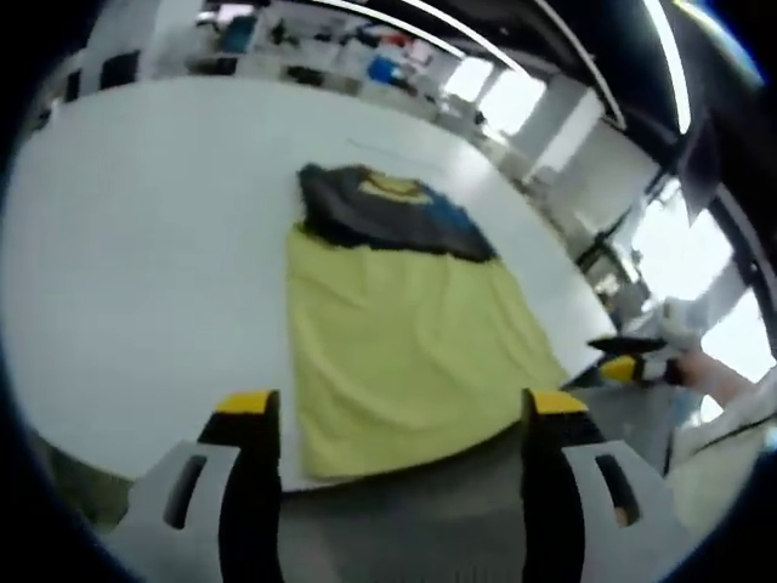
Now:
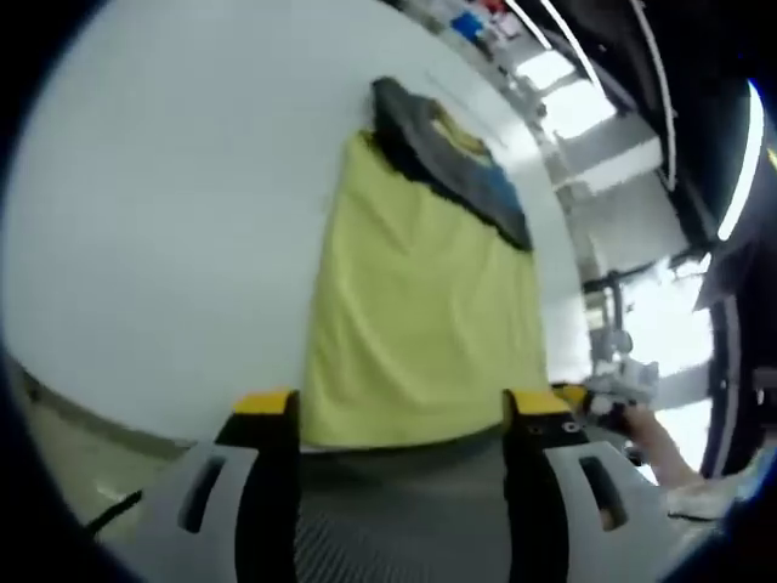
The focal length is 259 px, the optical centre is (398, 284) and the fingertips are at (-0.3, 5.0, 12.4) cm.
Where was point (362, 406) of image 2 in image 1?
[355, 439]
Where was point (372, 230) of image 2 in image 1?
[325, 299]
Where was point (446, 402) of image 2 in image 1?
[441, 421]
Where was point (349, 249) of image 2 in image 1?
[309, 321]
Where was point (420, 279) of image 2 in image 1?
[381, 325]
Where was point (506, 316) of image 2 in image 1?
[487, 326]
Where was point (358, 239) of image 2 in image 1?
[315, 310]
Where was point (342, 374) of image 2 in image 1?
[330, 418]
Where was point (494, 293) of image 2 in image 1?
[465, 310]
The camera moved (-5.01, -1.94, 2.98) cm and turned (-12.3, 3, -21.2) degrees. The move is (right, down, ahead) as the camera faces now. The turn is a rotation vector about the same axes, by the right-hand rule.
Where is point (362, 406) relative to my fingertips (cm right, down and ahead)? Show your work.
Match in image 1: (355, 439)
Lens distortion: too large to triangulate
Depth ≈ 14.8 cm
Right of the camera ≈ -2.3 cm
Down from the camera ≈ 7.6 cm
From the fingertips = (right, down, depth) − fingertips = (-2.3, 7.6, 14.8) − (-0.3, 5.0, 12.4) = (-2.0, 2.6, 2.4) cm
Would the fingertips close on that exact spot? no
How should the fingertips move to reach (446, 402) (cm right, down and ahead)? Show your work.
Match in image 1: (441, 421)
Lens distortion: too large to triangulate
Depth ≈ 19.7 cm
Right of the camera ≈ 4.0 cm
Down from the camera ≈ 9.8 cm
From the fingertips = (right, down, depth) − fingertips = (4.0, 9.8, 19.7) − (-0.3, 5.0, 12.4) = (4.3, 4.8, 7.3) cm
Would the fingertips close on that exact spot? no
